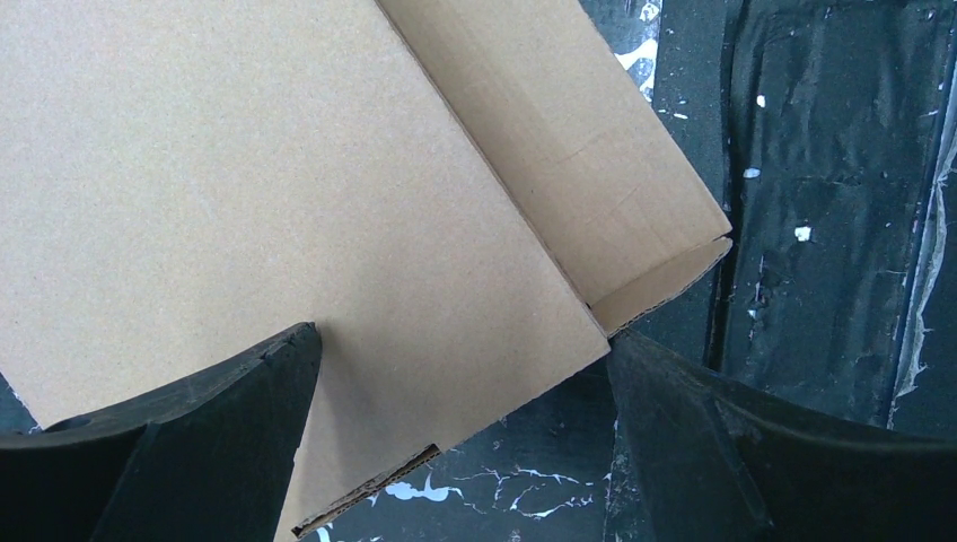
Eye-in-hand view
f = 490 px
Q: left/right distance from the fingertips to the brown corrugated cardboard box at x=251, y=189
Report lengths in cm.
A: left by 6.3 centimetres
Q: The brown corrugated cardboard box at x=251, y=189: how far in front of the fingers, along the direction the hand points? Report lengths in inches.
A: 1.2 inches
